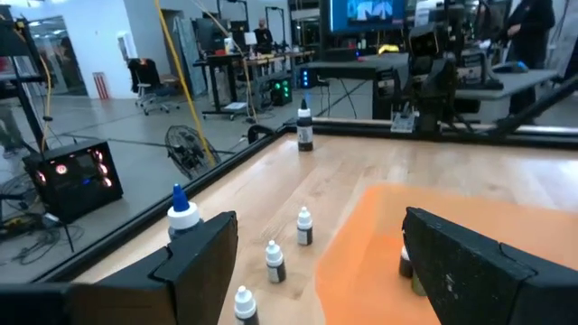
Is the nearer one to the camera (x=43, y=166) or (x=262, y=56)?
(x=43, y=166)

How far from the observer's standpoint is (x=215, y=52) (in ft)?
13.712

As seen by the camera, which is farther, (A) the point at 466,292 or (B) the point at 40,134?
(B) the point at 40,134

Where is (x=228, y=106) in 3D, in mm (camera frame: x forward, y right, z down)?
(4756, -1030, -967)

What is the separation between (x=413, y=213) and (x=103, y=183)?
262.3cm

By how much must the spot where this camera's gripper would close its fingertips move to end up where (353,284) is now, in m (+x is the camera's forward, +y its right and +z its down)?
(0.192, 0.054, 0.104)

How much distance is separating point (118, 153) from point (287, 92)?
271.5cm

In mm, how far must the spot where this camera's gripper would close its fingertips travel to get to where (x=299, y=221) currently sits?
255

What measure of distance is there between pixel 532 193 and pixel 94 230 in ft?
7.410

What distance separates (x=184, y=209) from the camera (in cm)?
27.6

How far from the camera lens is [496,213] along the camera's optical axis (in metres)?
0.307

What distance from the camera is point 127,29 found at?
502.7 centimetres

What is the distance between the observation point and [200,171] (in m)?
2.190

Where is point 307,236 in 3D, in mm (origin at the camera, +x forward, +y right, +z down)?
(362, 20, 88)

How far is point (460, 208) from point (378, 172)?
9.16 inches

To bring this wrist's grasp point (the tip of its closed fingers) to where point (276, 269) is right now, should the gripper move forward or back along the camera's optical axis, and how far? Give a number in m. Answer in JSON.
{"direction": "forward", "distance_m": 0.195}

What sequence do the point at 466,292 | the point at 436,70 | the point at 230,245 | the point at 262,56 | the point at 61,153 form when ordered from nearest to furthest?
the point at 466,292
the point at 230,245
the point at 436,70
the point at 61,153
the point at 262,56

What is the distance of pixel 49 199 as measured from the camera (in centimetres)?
201.9

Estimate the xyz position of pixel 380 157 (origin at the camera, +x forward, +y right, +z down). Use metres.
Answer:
(0.613, 0.187, -0.017)

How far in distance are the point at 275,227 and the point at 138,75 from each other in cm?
581.7

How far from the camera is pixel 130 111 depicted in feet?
16.741

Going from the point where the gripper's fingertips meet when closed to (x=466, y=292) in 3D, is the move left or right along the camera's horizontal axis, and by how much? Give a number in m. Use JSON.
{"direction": "right", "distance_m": 0.034}

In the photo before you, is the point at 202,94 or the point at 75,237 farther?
the point at 202,94

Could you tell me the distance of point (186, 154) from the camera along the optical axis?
215.3cm

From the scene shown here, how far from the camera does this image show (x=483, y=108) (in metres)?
0.890

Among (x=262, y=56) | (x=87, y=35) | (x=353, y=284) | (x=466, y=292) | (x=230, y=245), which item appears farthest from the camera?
(x=87, y=35)

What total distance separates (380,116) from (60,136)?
4000mm
